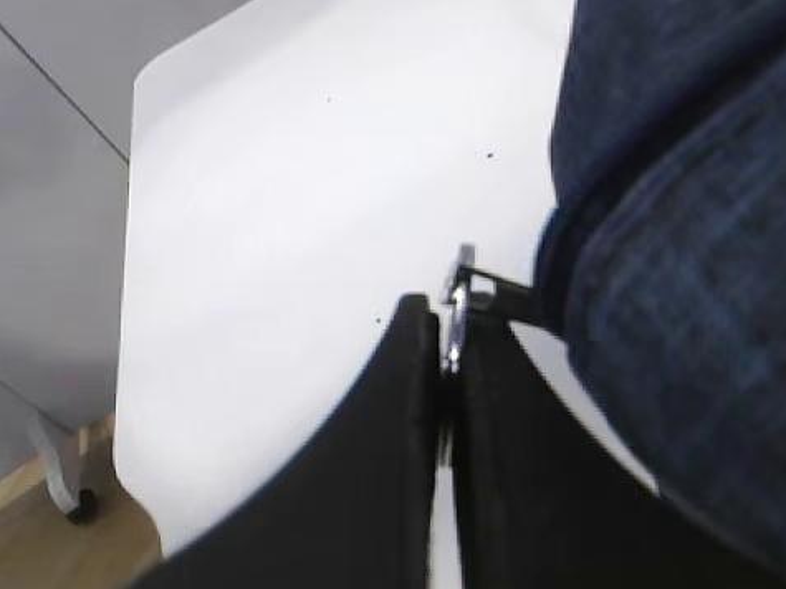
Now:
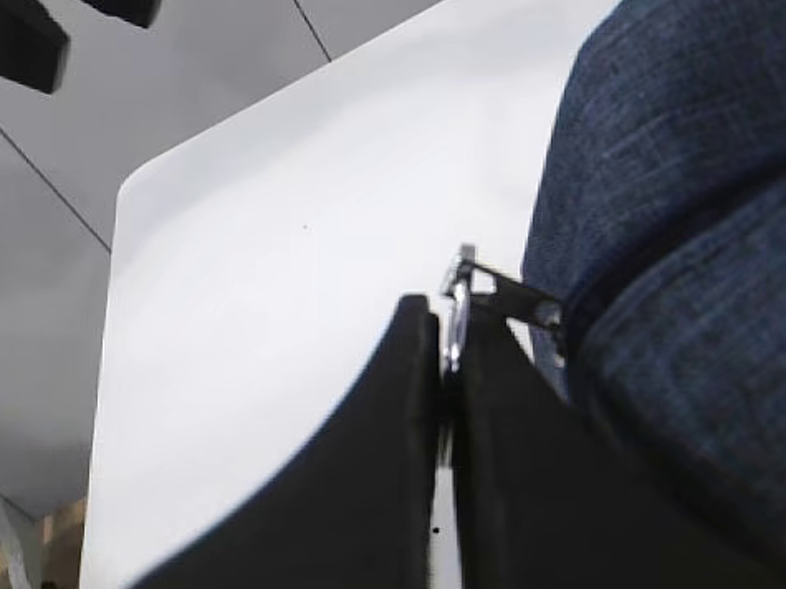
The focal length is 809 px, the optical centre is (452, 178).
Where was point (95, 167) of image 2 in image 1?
[105, 74]
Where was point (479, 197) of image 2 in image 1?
[506, 58]
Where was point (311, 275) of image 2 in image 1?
[333, 147]
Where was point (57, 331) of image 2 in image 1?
[79, 244]
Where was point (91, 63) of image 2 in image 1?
out of view
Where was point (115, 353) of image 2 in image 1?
[135, 234]
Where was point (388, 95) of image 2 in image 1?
out of view
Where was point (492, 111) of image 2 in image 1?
out of view
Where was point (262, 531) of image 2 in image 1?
on the gripper
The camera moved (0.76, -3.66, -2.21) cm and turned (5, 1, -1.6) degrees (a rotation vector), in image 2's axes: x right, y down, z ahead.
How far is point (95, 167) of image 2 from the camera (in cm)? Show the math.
Match in image 1: (105, 74)
Lens distortion: small
With the camera's turn undone = (105, 74) rotated by (-5, -1, 1.6) degrees = (93, 135)
Disparity in y = 135 − 167 = -32 px
Pixels from centre = 135 − 178 = -43 px
Depth = (focal length × move down − pixels from centre × move ahead) ÷ disparity = (809 × (-3.66) − (-43) × (-2.21)) ÷ (-32) = (-2960.94 − 95.03) ÷ (-32) = -3055.97 ÷ (-32) = 95.5 cm
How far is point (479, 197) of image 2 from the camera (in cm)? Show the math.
Match in image 1: (506, 58)
Lens distortion: small
With the camera's turn undone = (506, 58) rotated by (-5, -1, 1.6) degrees = (494, 131)
Disparity in y = 131 − 197 = -66 px
Pixels from centre = 131 − 178 = -47 px
Depth = (focal length × move down − pixels from centre × move ahead) ÷ disparity = (809 × (-3.66) − (-47) × (-2.21)) ÷ (-66) = (-2960.94 − 103.87) ÷ (-66) = -3064.81 ÷ (-66) = 46.4 cm
